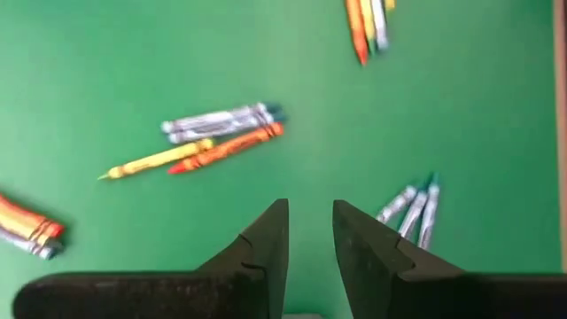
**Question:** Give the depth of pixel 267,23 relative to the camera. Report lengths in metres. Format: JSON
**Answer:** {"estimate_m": 0.218}

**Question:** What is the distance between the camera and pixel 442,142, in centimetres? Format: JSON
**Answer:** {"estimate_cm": 23.0}

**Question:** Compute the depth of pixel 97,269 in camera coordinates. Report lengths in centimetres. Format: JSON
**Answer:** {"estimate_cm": 22.1}

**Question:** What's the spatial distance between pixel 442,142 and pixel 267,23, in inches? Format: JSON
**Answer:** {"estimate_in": 6.6}

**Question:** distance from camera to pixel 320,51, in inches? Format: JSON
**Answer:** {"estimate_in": 8.7}

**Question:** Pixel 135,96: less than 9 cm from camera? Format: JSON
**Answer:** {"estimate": false}

